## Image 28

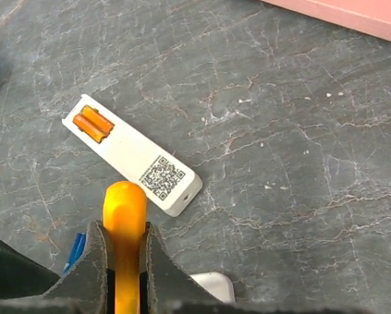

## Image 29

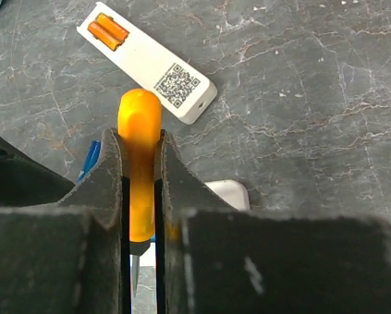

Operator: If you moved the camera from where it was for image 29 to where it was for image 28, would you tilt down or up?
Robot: up
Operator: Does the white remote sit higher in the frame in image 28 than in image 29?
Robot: no
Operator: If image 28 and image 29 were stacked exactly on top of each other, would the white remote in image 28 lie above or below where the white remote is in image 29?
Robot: below
